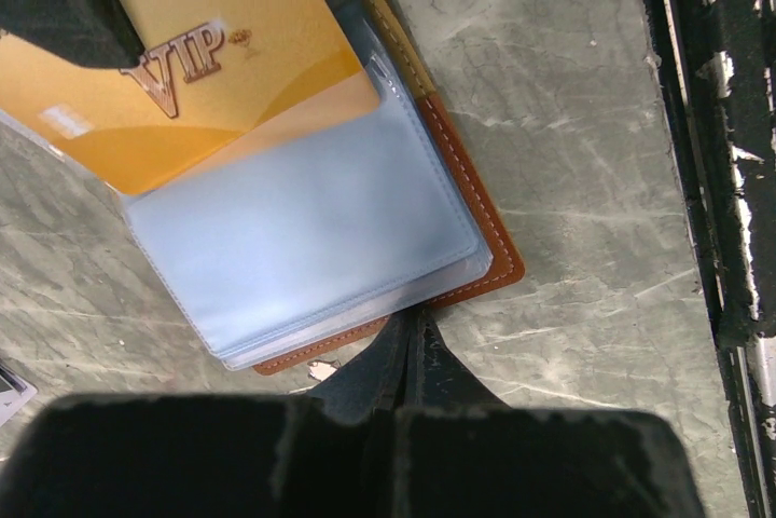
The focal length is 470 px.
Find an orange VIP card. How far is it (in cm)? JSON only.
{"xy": [246, 80], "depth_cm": 10.4}
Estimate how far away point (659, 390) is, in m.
0.154
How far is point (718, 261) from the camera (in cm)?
12.7
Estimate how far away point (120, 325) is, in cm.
17.8
